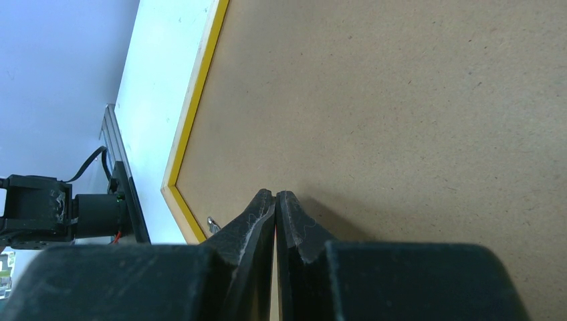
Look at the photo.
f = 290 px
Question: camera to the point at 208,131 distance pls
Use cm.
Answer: 24.7 centimeters

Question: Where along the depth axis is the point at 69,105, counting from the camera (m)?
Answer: 0.576 meters

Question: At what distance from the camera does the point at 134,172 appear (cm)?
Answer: 43.7 centimeters

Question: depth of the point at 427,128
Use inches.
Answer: 4.6 inches

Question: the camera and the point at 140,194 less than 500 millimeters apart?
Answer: yes

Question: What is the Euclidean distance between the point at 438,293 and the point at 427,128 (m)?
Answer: 0.100 meters

